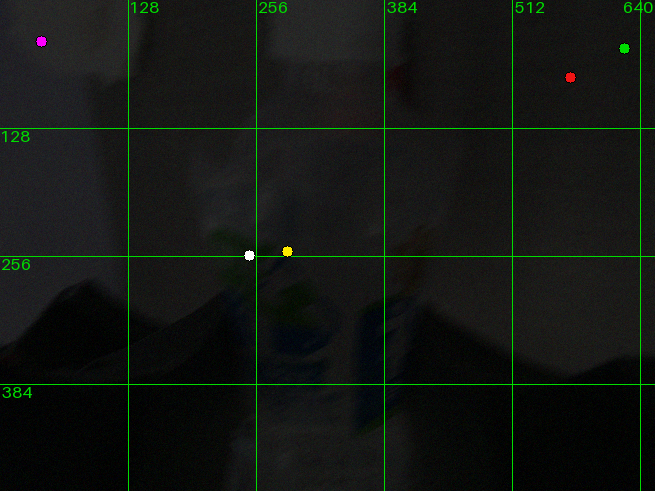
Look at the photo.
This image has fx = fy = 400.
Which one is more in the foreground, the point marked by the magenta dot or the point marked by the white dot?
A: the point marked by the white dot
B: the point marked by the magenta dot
A
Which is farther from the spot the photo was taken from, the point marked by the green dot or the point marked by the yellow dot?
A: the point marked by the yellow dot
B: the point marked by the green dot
B
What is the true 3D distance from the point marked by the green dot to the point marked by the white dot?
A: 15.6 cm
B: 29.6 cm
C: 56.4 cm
B
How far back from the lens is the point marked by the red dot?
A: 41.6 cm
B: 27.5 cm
B
